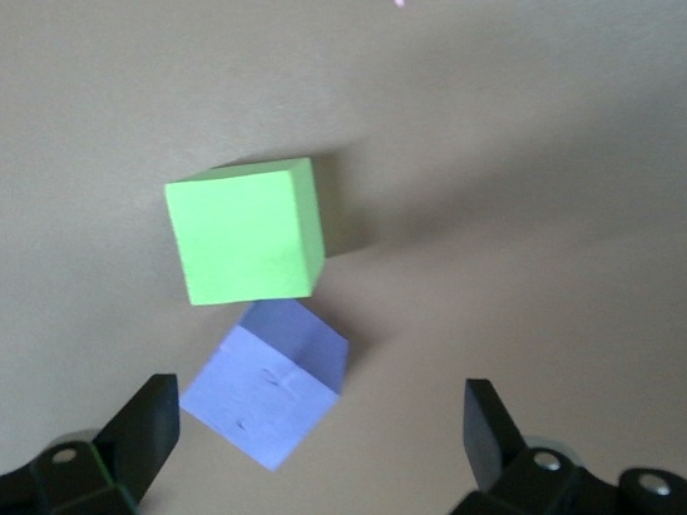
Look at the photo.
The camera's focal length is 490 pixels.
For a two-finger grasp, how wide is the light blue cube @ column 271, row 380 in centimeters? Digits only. 6.2
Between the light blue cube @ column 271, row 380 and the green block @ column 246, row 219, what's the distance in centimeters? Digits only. 8.1
